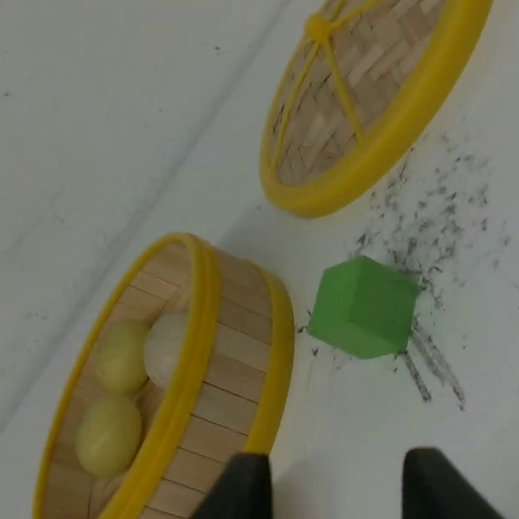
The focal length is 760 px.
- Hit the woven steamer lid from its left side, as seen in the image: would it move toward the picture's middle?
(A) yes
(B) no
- B
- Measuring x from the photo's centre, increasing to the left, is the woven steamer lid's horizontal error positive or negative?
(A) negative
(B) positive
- A
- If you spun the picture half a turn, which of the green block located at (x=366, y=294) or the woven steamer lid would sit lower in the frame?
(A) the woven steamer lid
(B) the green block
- A
